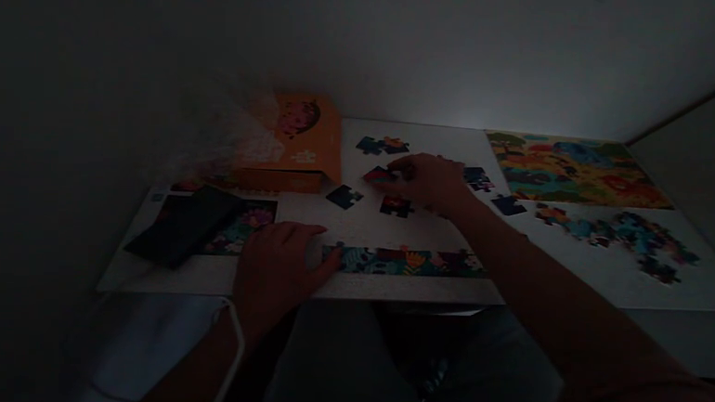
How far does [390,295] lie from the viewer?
35.2cm

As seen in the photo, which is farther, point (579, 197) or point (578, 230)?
point (579, 197)

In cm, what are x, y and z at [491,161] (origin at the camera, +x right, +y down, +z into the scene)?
(24.3, -9.2, 55.3)

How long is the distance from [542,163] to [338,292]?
0.502m

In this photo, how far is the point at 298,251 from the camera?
0.312 metres

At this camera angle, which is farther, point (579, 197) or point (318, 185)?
point (579, 197)

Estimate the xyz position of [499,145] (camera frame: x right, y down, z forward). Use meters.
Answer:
(0.274, -0.139, 0.593)

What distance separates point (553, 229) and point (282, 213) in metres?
0.422

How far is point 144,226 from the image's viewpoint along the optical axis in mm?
347

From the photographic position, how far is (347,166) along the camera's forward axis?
1.580 feet

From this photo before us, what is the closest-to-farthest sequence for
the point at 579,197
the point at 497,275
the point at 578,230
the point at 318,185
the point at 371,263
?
the point at 497,275 < the point at 371,263 < the point at 318,185 < the point at 578,230 < the point at 579,197

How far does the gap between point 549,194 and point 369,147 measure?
328 mm

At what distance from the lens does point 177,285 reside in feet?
1.007

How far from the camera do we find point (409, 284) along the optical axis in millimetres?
363

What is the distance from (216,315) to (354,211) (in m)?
0.247

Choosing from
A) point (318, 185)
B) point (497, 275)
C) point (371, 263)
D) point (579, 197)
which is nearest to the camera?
point (497, 275)

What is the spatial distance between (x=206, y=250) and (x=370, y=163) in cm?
30.8

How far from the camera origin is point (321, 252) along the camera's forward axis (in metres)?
0.369

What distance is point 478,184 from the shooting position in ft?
1.677

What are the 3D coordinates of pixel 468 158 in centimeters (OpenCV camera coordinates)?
(19.9, -10.0, 54.7)

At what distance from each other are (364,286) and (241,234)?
7.23 inches

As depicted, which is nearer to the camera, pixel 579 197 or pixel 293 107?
pixel 293 107

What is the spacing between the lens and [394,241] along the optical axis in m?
0.404
